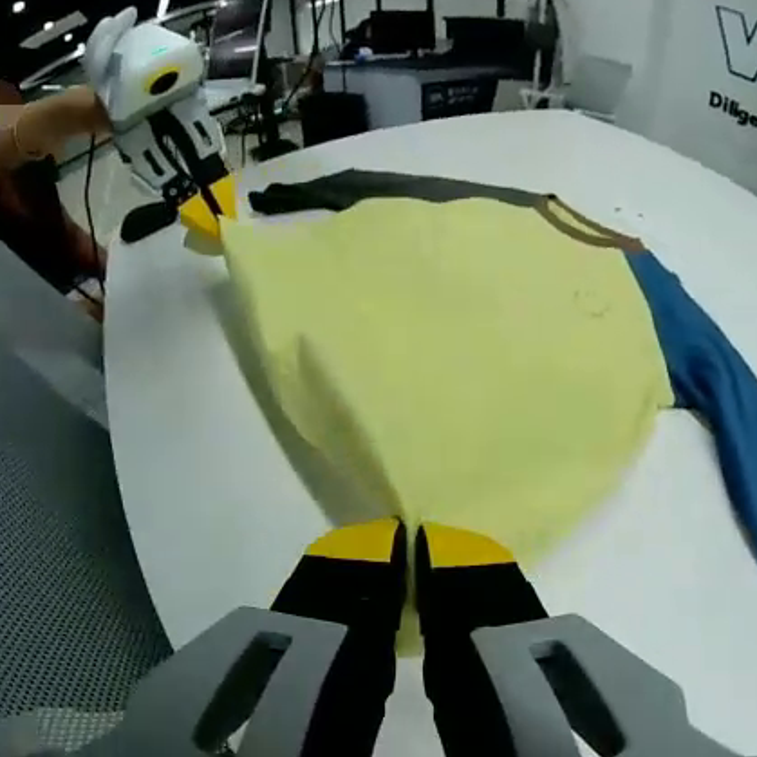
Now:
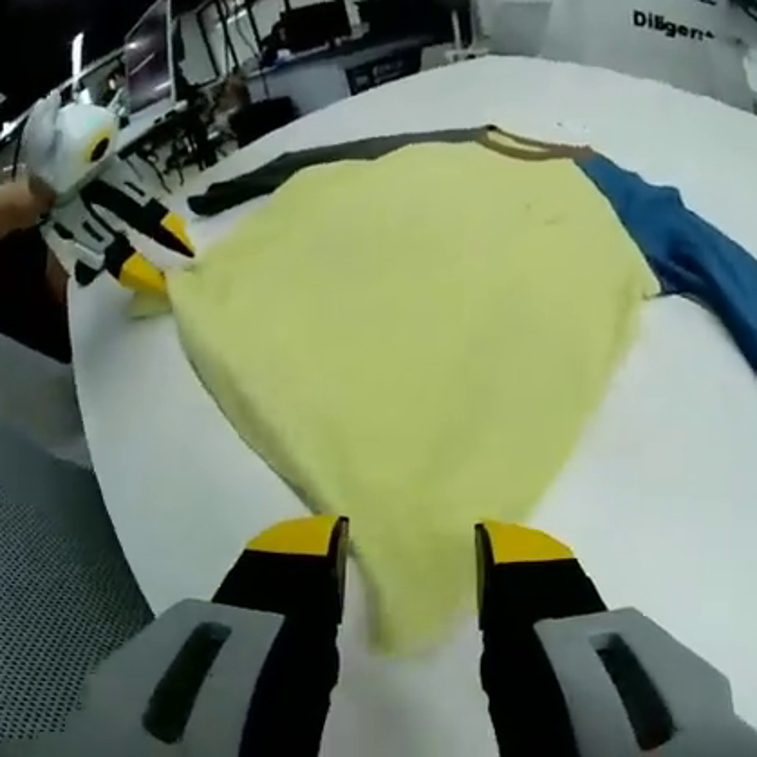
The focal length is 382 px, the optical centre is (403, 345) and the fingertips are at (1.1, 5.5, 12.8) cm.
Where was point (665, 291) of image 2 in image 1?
[677, 405]
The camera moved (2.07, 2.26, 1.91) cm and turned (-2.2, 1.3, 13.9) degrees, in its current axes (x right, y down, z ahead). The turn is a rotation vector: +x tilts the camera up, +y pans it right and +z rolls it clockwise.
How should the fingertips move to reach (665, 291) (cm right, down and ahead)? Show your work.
Same point in image 1: (677, 405)
Lens distortion: too large to triangulate
Depth ≈ 20.1 cm
Right of the camera ≈ 16.8 cm
Down from the camera ≈ -3.4 cm
Offset = (right, down, depth) − fingertips = (16.8, -3.4, 20.1) − (1.1, 5.5, 12.8) = (15.7, -8.9, 7.3) cm
Between the fingers? no
